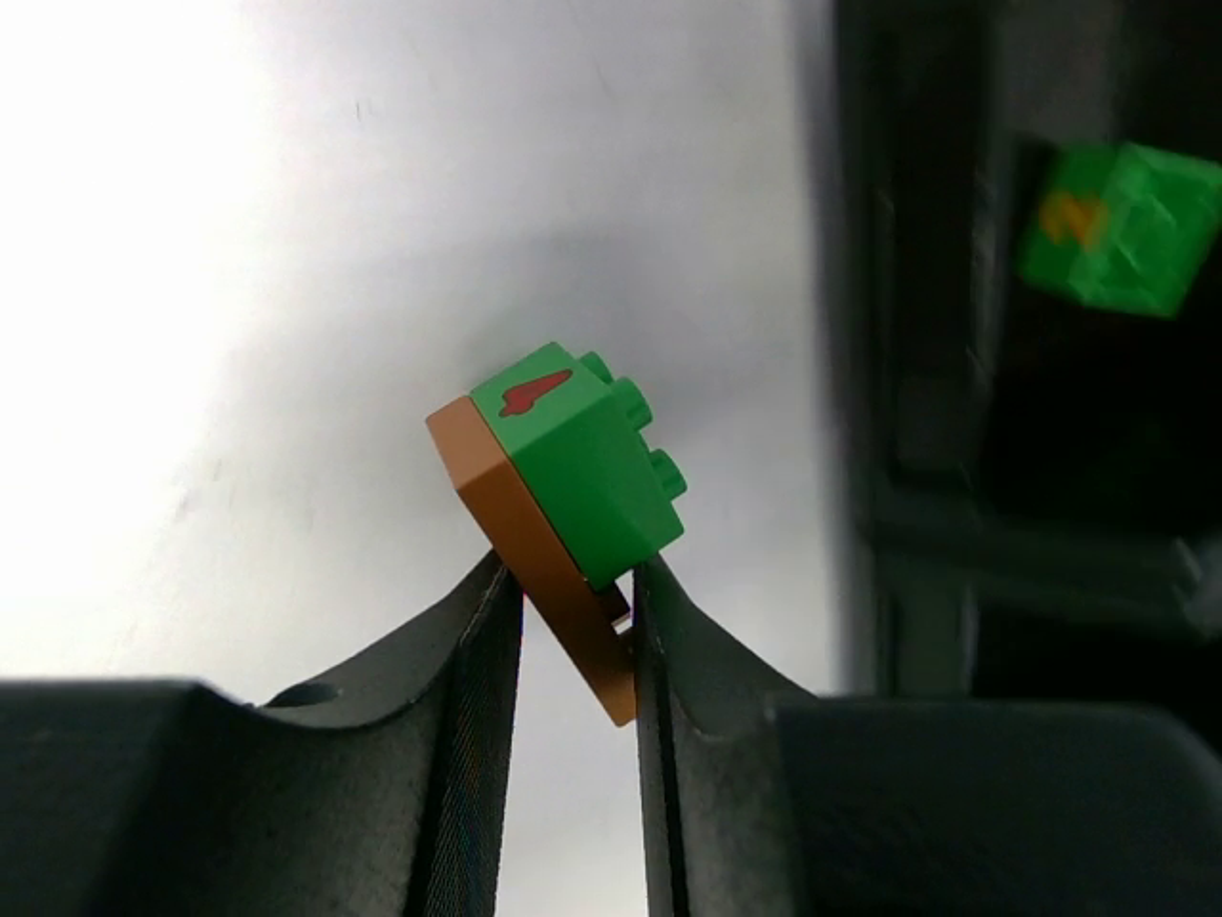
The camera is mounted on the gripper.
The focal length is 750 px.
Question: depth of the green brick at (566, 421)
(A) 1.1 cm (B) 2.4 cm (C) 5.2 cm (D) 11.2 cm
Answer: (D)

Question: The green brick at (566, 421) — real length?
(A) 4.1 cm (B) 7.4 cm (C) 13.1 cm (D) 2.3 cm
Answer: (A)

